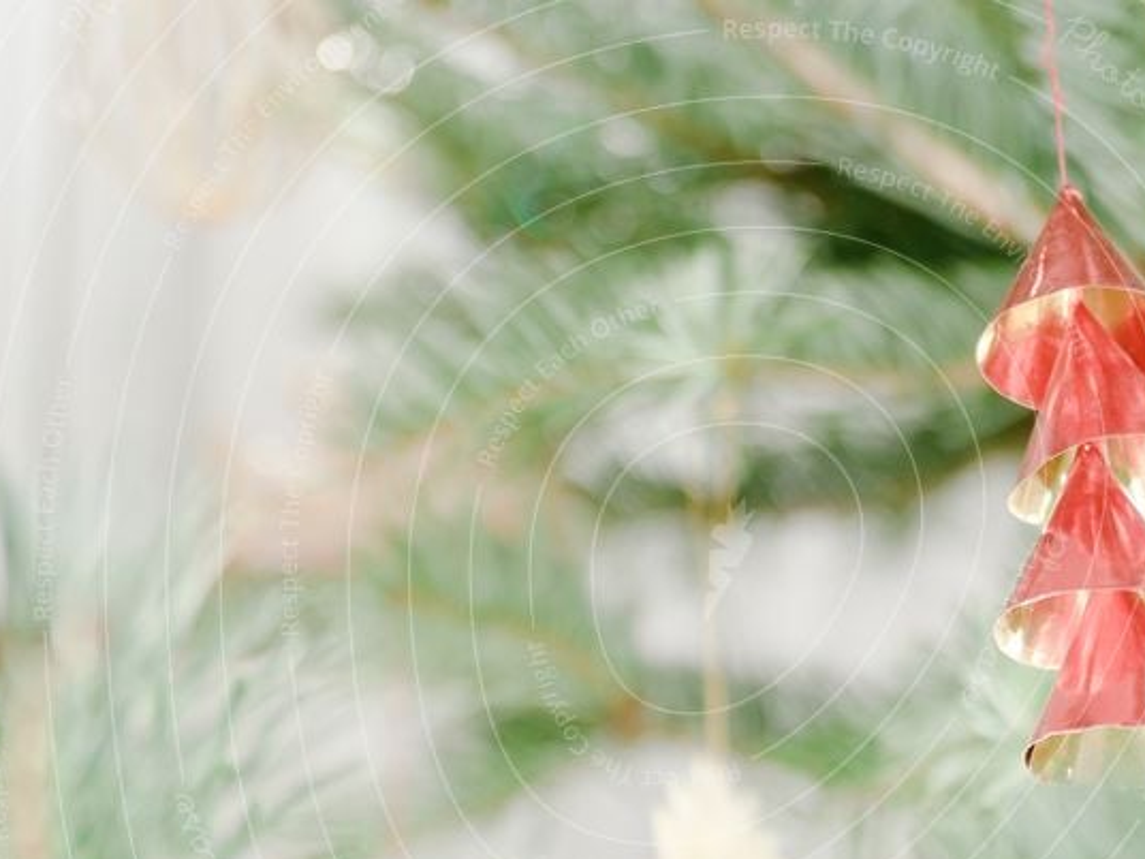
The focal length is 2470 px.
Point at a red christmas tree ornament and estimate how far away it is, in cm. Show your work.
Position in the image: (1101, 518)
Edges: (1067, 184), (1135, 783)
Size in pixels = √((1135 − 1067)² + (783 − 184)²) = 603 px
Actual size ≈ 8.8 cm
Distance from the camera = focal length × actual size / size in pixels = 2470 × 8.8 / 603 = 36.0 cm
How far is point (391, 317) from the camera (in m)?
0.40
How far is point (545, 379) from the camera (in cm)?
39.6
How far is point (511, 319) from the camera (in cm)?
39.8
